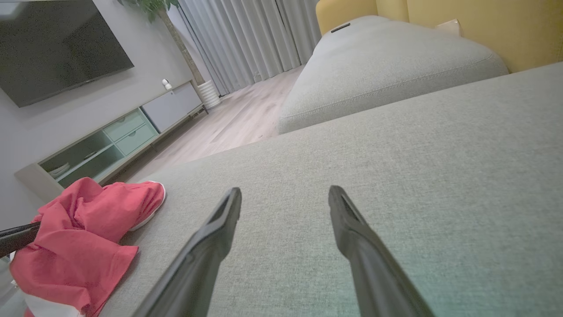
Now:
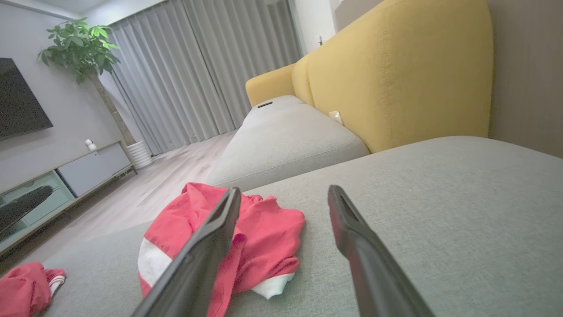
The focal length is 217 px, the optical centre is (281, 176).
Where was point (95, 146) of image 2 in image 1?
[170, 85]
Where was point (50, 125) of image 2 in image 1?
[131, 65]
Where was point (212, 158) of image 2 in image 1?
[277, 97]
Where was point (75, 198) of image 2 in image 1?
[159, 133]
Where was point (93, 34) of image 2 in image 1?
out of view
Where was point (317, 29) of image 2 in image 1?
out of view
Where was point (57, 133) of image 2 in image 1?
[138, 73]
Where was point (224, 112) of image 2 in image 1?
[290, 45]
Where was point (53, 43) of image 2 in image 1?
out of view
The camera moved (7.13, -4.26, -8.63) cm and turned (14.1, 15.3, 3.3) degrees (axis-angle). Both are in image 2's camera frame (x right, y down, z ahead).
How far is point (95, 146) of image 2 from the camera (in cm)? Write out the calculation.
Match in image 1: (170, 85)
Lens distortion: small
Without the rotation = (170, 85) rotated by (-14.1, -15.3, -3.3) degrees = (91, 141)
Parallax in y = 141 - 146 = -5 px, too small to triangulate
Estimated depth ≈ 273.2 cm
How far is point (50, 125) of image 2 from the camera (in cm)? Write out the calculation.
Match in image 1: (131, 65)
Lens distortion: too large to triangulate
Estimated depth ≈ 218.0 cm
